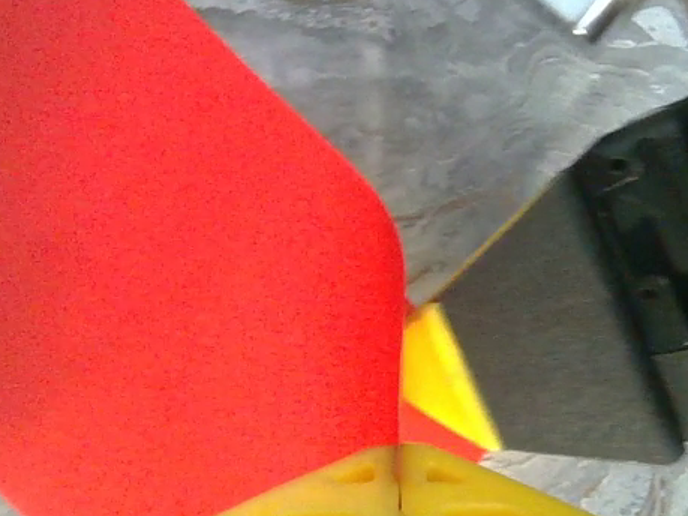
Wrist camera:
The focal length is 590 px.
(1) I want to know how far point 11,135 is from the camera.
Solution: approximately 13.5 cm
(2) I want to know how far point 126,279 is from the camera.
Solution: approximately 13.7 cm
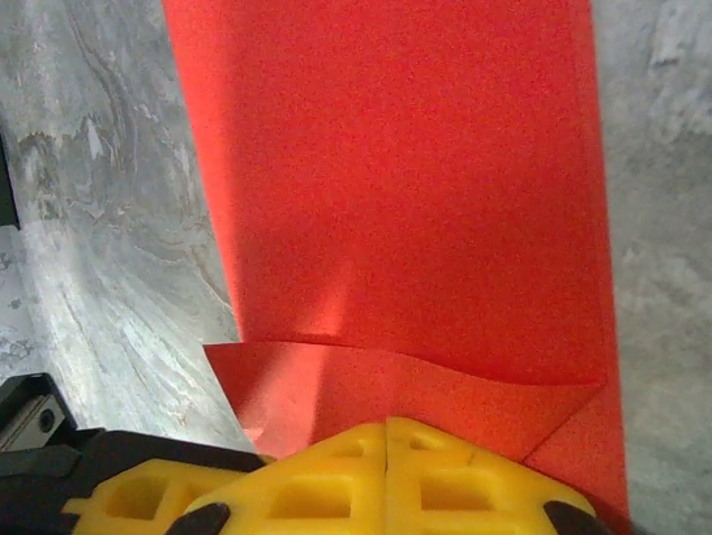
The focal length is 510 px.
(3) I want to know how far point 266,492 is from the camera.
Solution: approximately 6.8 cm
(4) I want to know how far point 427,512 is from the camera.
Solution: approximately 6.2 cm
